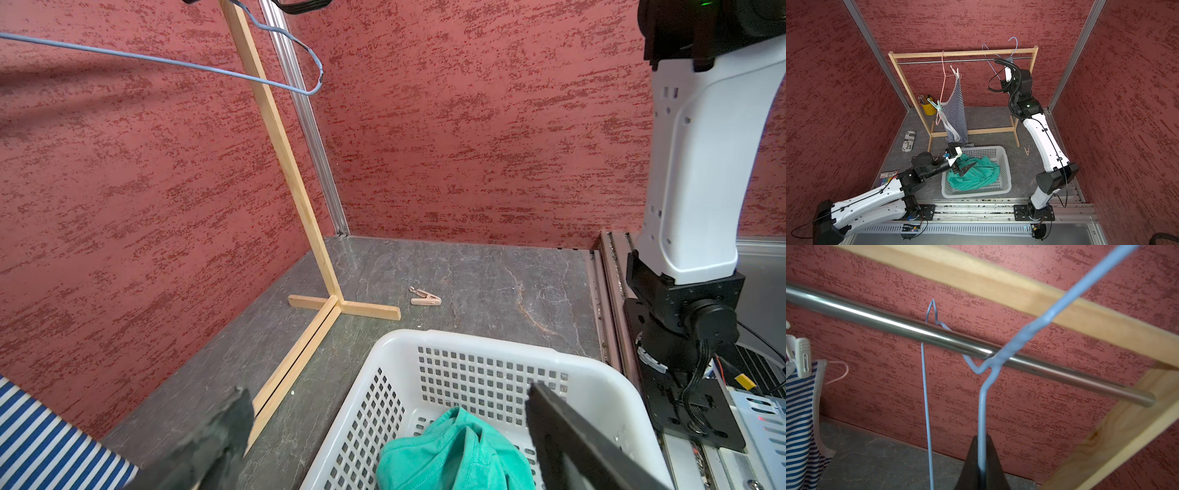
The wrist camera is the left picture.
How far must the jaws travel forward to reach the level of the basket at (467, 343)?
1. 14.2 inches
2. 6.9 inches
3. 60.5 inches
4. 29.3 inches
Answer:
2.
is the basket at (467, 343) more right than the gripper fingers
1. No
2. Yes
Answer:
2.
